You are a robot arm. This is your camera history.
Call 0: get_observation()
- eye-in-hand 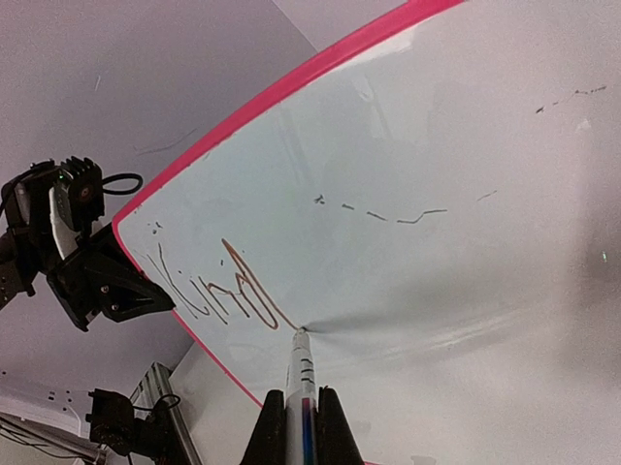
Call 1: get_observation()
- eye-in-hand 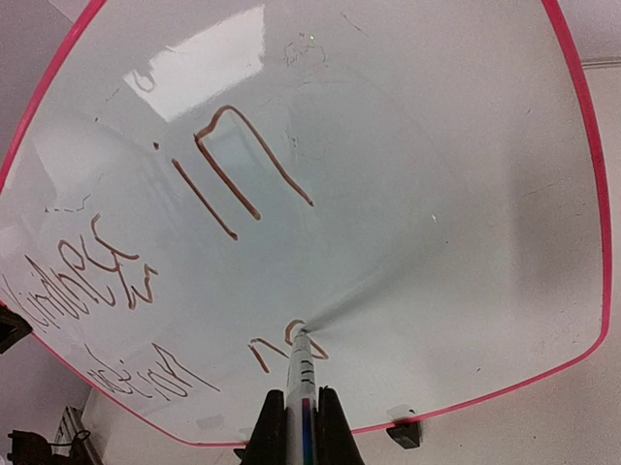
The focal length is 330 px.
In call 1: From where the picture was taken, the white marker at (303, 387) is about 10 cm away.
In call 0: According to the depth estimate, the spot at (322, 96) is 9 cm from the camera.
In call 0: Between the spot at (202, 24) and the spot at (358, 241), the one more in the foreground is the spot at (358, 241).
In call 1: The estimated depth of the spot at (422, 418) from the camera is 21 cm.
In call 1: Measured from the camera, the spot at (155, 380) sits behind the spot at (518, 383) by 6 cm.
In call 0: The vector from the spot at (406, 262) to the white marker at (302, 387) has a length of 5 cm.
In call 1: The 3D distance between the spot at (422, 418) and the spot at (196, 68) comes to 26 cm.
